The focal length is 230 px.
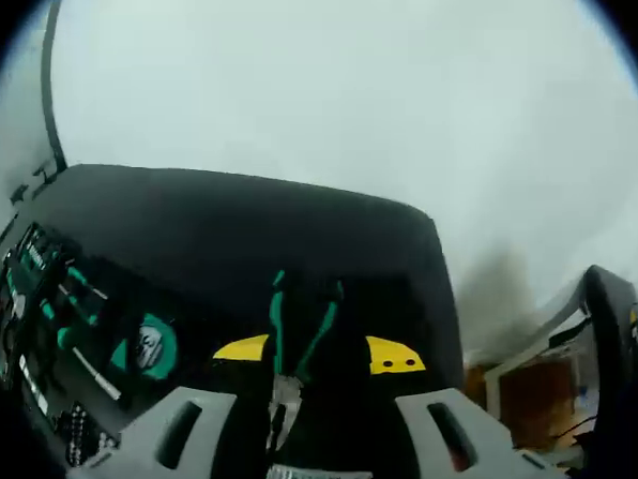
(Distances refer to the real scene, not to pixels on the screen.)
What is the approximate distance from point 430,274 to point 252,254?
0.623ft

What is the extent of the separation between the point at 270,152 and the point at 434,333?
0.333 meters

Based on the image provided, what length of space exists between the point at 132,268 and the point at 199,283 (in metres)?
0.085

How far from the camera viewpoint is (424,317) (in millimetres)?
184

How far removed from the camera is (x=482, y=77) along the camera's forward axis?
0.188 meters

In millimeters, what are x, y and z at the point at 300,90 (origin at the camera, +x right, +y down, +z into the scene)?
(-26, -205, 263)

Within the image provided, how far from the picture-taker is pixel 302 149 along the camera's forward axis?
0.326 meters

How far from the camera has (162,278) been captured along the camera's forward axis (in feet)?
0.556

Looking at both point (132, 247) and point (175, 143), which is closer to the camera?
point (132, 247)

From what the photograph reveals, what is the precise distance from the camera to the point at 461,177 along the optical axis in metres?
0.305

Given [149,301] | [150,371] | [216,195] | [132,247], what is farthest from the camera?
[216,195]

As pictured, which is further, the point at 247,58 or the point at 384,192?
the point at 384,192

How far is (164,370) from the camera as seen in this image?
0.106 metres

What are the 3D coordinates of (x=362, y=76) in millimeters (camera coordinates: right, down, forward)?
(57, -213, 236)

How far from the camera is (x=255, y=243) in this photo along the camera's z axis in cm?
22.6

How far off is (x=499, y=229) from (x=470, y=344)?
557 millimetres

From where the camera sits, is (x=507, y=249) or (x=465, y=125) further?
(x=507, y=249)

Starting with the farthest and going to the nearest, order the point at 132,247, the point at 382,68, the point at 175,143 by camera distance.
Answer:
the point at 175,143
the point at 382,68
the point at 132,247

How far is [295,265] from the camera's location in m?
0.211

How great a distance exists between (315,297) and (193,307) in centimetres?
10.1

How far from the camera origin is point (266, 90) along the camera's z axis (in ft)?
0.876

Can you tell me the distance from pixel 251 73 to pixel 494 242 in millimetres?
537

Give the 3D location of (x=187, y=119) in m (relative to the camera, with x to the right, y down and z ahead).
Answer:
(-0.230, -0.208, 0.306)
